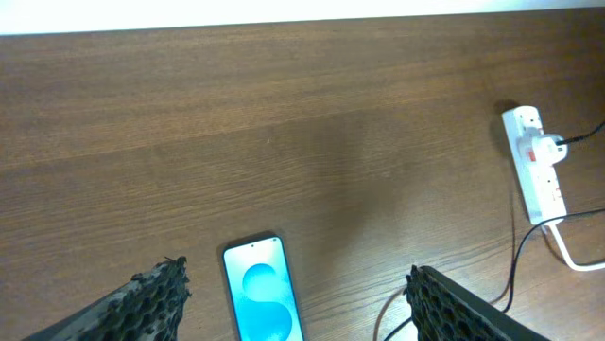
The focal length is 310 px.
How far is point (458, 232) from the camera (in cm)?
48.3
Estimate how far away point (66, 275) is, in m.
0.326
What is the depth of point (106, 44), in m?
0.369
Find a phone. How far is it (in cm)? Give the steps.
Pixel: (261, 290)
Opposite edges: (231, 300), (292, 287)
Size in pixels = sqrt((292 - 231)**2 + (300 - 287)**2) = 62 px
Physical size ~ 7.5 cm
Distance from the camera = focal length * physical size / size in pixels = 310 * 7.5 / 62 = 37.5 cm
